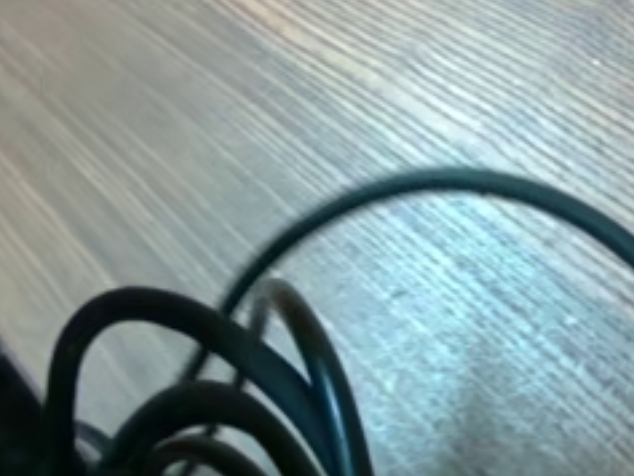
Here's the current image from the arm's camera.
- Compute the depth of the surface at (378, 132) in camera coordinates. Report lengths in centimetres. Round it.
- 24 cm
- how much deeper in the frame is the surface at (482, 124) than the surface at (506, 300)
Report lengths in centimetres. Round it.
- 3 cm
- How far is the surface at (378, 132) away from the surface at (164, 284)? Report lengths in centimetres. Round it.
- 7 cm
- For this image, is the camera closer to the surface at (402, 260) or not, when compared with the surface at (1, 423)? (Y/N)
- N
- Looking at this photo, what's the depth of the surface at (188, 199)? Report lengths in centimetres. Round it.
- 25 cm
- Please tell me the depth of the surface at (164, 284) as seen from the camera. Report lengths in centimetres. Round it.
- 24 cm
- Estimate the distance that separates the surface at (402, 260) and the surface at (1, 423). Report lengths in centimetres. Round it.
- 11 cm
